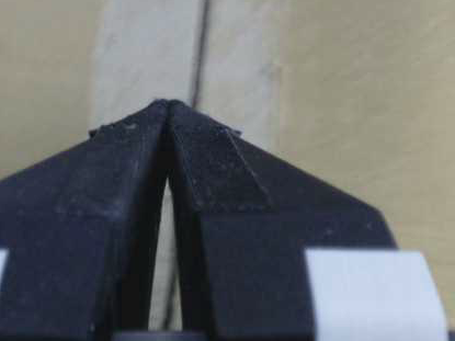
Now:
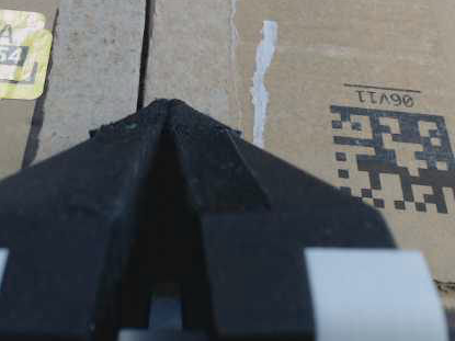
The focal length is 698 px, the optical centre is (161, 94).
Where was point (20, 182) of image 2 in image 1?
on the gripper
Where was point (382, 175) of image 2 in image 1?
out of view
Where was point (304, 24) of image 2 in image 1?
hidden
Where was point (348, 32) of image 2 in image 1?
hidden
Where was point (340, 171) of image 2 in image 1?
out of view
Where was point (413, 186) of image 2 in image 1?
out of view
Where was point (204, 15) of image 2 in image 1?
hidden
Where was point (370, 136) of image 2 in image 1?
out of view
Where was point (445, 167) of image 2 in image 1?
out of view
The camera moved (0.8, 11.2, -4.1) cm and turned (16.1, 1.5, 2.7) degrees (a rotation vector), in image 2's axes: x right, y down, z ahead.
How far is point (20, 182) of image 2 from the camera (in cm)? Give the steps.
Same point in image 1: it moves with the camera, so can't triangulate
Depth by eye ≈ 9.0 cm
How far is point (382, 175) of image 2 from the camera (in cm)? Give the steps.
Same point in image 1: out of view, so can't triangulate
Depth by eye ≈ 17.6 cm
